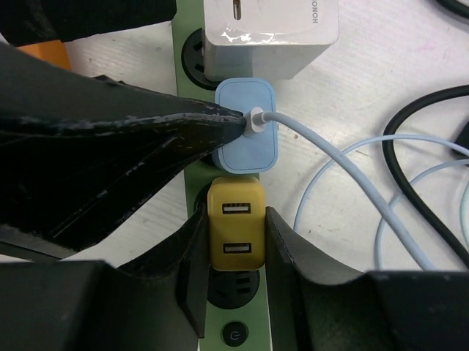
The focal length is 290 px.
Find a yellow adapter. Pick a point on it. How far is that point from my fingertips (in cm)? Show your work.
Where the fingertips would meet: pixel (237, 214), depth ≈ 14.9 cm
Yellow adapter: pixel (237, 197), depth ≈ 12.5 cm
Ahead = object depth − fingertip depth = 12.5 − 14.9 = -2.4 cm
Right of the fingertips ≈ 0.0 cm
Down from the fingertips ≈ -1.0 cm
Straight-line distance = √(ahead² + right² + down²) = √((-2.4)² + 0.0² + (-1.0)²) = 2.6 cm
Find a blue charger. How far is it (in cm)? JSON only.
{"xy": [251, 153], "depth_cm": 13.0}
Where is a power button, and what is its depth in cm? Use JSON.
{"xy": [235, 333], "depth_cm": 17.4}
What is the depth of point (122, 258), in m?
0.209
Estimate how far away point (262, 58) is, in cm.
12.4
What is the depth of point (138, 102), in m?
0.074
